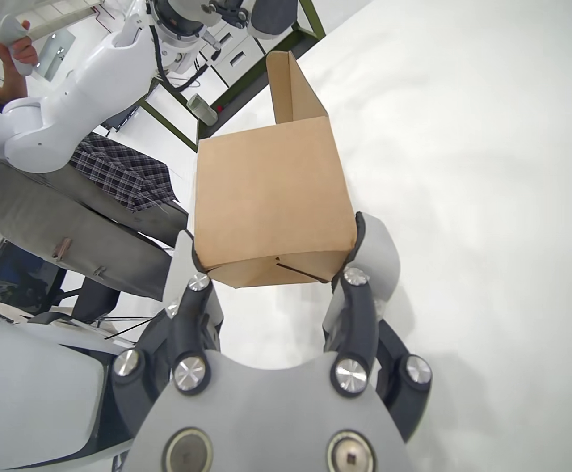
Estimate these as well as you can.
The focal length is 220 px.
(1) Where along the depth axis is the carton @ (270,201), counting from the camera? Round it.
Solution: Looks like 10 centimetres.
(2) Farther one, the surface at (424,200) or the surface at (207,178)?
Solution: Looks like the surface at (424,200).
(3) Does the surface at (209,339) lie beyond 4 centimetres of the camera?
Solution: Yes.
(4) Quick check: how far is the surface at (260,73) from the carton @ (270,201)? Round it.
Solution: The distance is about 119 centimetres.
(5) Estimate the camera's range to the surface at (442,190). Round it.
Solution: Maybe 17 centimetres.
(6) I want to know how far the surface at (260,73) is from the camera. Round it.
Solution: Depth: 102 centimetres.
(7) whether the surface at (83,217) is farther from the viewer than the surface at (465,286)
Solution: Yes.
(8) need distance the surface at (207,178) to the surface at (83,217)
Round it.
Solution: About 66 centimetres.
